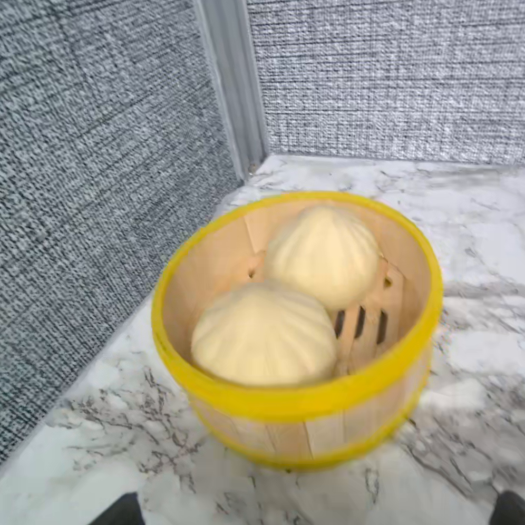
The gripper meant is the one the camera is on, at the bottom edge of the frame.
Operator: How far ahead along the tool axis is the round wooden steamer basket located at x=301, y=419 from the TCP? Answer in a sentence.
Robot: Depth-wise, along the approach, the round wooden steamer basket located at x=301, y=419 lies in front of the fingers by 4.8 centimetres.
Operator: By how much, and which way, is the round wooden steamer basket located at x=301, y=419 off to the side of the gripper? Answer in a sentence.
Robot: The lateral shift required before the jaws line up with the round wooden steamer basket located at x=301, y=419 is 0.2 centimetres to the left.
